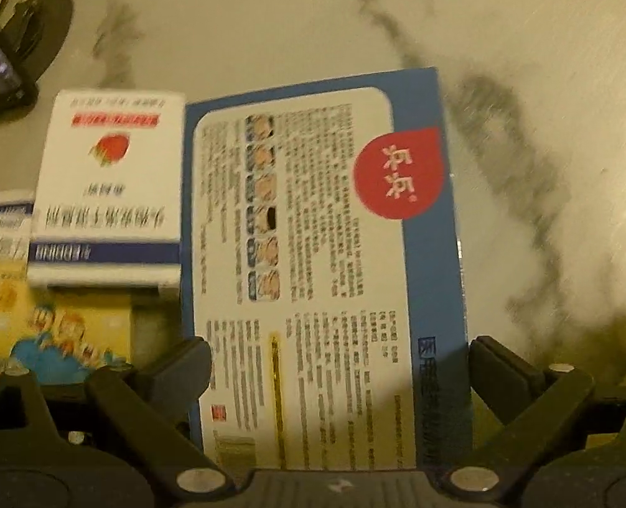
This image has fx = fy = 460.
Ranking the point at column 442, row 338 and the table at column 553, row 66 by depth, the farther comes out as the table at column 553, row 66.
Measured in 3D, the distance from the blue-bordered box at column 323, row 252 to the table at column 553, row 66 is 13.4 cm.
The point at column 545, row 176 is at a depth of 17.2 cm.
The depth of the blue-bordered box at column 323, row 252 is 15.7 cm.
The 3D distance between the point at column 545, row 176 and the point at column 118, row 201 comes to 17.6 cm.
